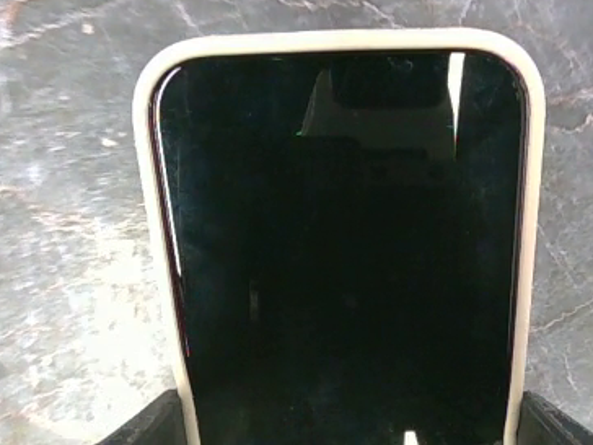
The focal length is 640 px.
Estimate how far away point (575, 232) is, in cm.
20.0
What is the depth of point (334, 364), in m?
0.133
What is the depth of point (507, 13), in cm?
18.9
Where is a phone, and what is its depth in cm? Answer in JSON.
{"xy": [341, 180], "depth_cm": 11.8}
